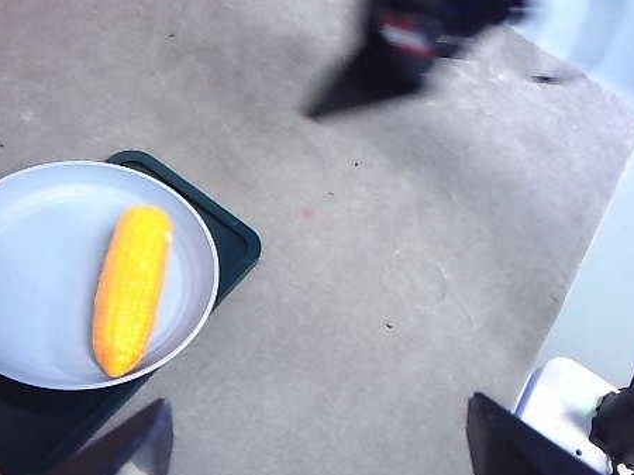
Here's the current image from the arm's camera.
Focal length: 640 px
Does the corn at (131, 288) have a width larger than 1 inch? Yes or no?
yes
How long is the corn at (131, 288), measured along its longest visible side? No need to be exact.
5 inches
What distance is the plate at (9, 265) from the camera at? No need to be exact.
20 inches
